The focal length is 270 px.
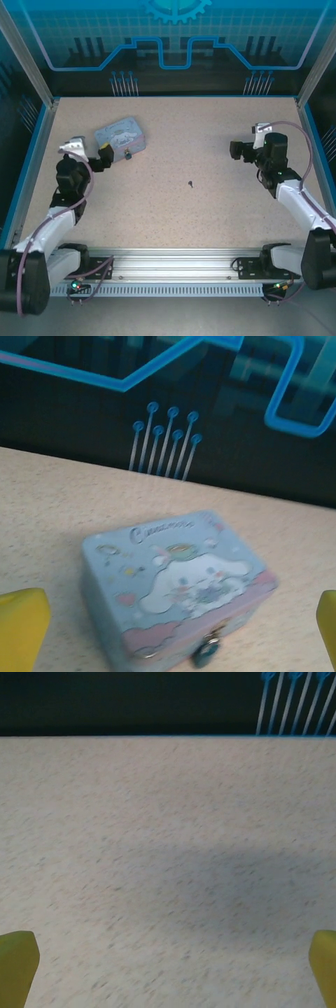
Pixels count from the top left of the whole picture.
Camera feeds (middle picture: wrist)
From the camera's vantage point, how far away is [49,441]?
0.513 m

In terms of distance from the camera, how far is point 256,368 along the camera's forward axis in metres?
0.449

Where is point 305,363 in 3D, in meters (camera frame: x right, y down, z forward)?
(0.232, -0.237, 0.446)

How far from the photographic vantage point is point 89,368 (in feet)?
1.453

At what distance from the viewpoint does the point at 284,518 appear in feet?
1.725

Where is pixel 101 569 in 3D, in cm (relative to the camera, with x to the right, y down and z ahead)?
(-5.9, 5.9, 24.4)

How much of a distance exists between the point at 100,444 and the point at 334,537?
0.486 m

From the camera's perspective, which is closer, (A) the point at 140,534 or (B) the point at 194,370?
(A) the point at 140,534

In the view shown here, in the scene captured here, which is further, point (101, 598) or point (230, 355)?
point (230, 355)

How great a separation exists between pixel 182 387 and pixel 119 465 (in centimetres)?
19.0

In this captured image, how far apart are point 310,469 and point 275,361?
0.243 metres

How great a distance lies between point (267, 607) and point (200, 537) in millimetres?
138

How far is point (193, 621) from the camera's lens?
0.225 meters

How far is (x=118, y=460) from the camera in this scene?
539mm

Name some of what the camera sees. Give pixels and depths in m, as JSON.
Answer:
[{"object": "padlock", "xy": [204, 652], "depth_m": 0.253}]

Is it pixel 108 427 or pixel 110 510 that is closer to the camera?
pixel 110 510

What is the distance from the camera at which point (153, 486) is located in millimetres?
511

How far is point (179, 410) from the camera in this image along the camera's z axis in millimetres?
486
